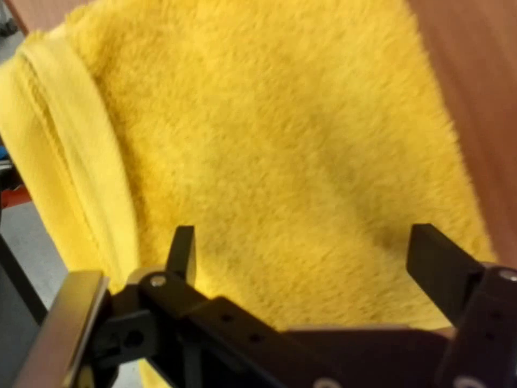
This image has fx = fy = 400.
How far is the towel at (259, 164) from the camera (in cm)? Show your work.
True size ≈ 19.4 cm
Edges: (16, 164), (464, 164)
Size in pixels = 464 - 16 = 448 px
Depth = focal length * true size / size in pixels = 400 * 19.4 / 448 = 17.3 cm
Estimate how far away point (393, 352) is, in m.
0.09
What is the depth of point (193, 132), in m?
0.18
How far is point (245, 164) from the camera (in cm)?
17.9
